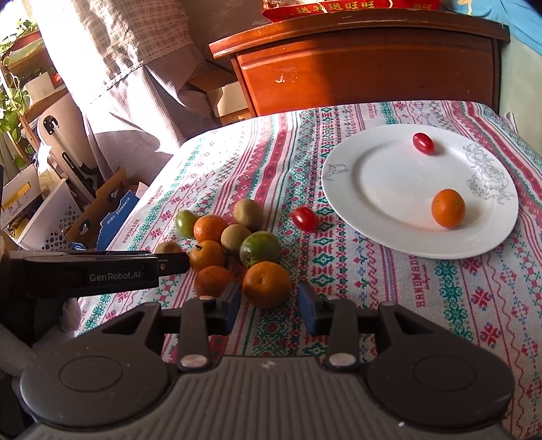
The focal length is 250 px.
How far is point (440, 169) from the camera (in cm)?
21.2
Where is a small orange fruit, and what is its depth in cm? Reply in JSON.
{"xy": [449, 205], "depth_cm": 15.6}
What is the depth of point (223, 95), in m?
0.529
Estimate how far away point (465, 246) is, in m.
0.140
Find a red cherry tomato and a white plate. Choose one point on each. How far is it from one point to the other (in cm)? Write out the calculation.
Red cherry tomato: pixel (304, 217), depth ≈ 21.1 cm
White plate: pixel (381, 185), depth ≈ 22.1 cm
Difference in the image plane ≈ 8.4 cm
Depth difference = 22.1 − 21.1 = 1.0 cm
Distance = √(difference in the image plane² + depth difference²) = √(8.4² + 1.0²) = 8.5 cm
